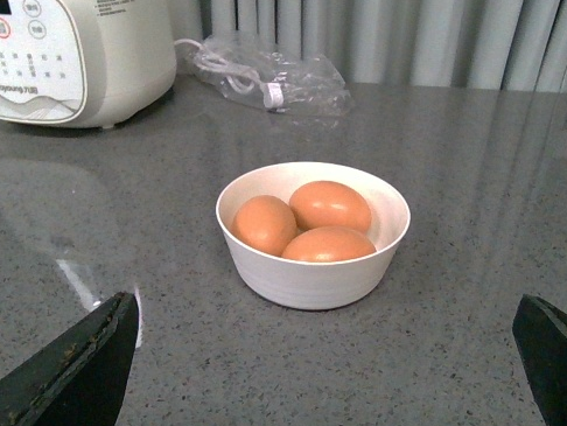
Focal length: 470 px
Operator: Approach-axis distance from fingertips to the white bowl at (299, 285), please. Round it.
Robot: 12 centimeters
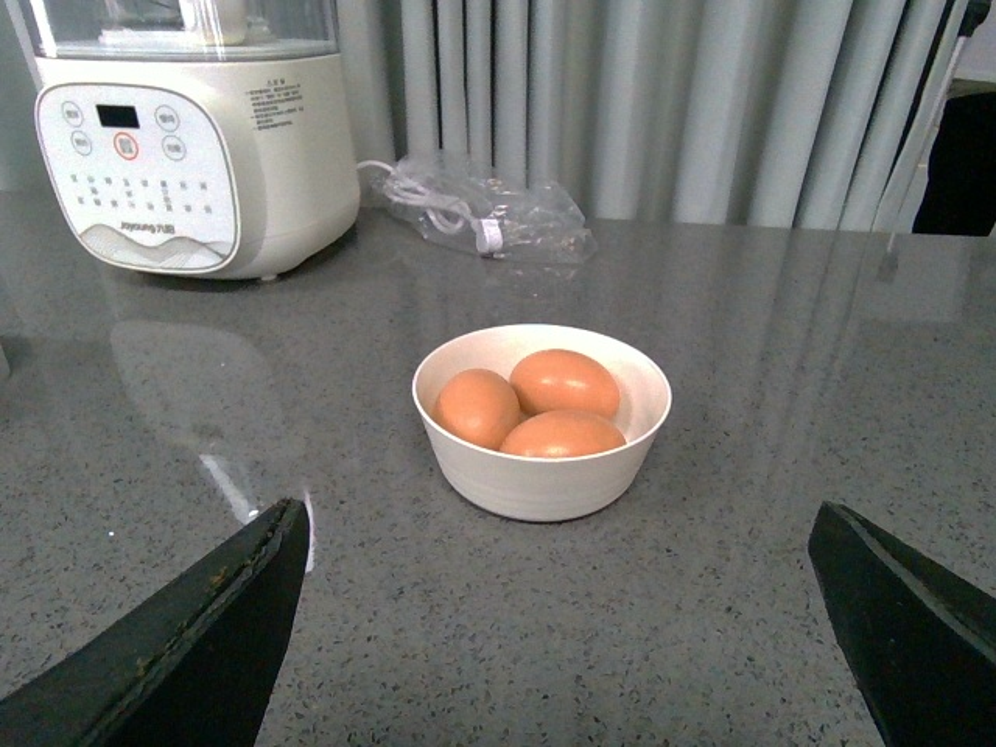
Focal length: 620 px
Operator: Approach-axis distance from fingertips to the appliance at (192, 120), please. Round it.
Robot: 36 centimeters
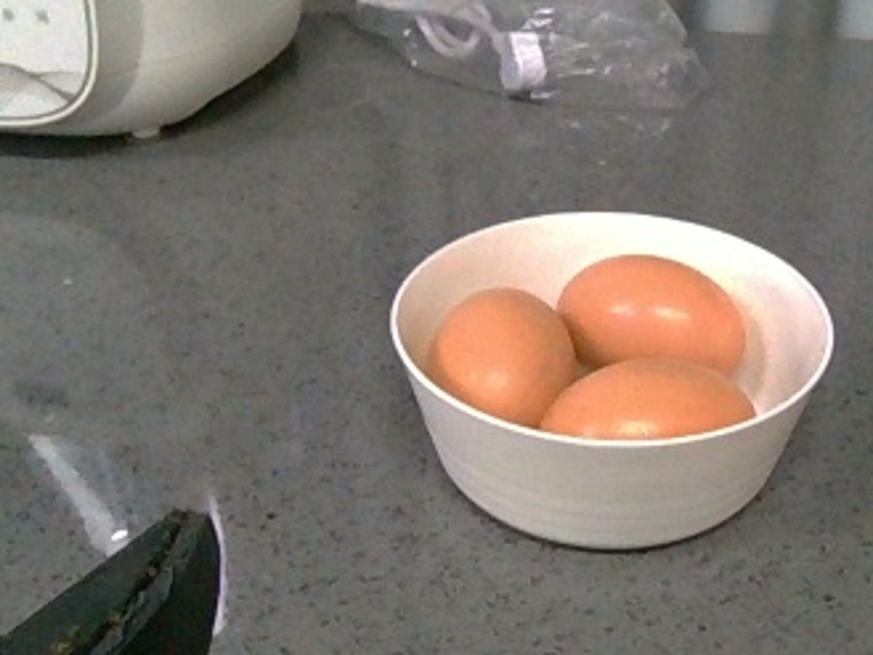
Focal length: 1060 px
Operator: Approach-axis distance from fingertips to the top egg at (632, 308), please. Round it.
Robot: 19 centimeters
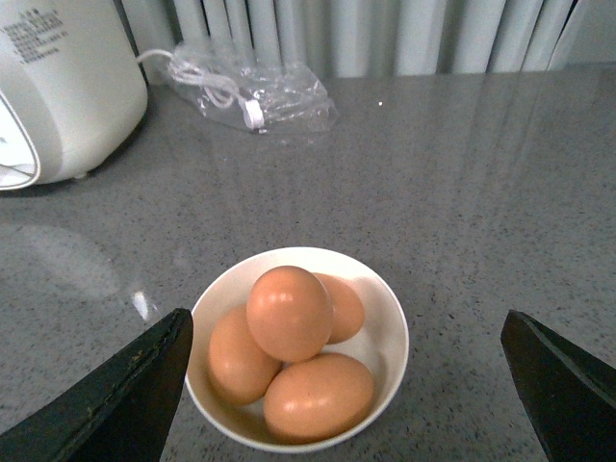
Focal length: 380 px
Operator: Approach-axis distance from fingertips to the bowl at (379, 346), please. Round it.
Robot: 8 centimeters
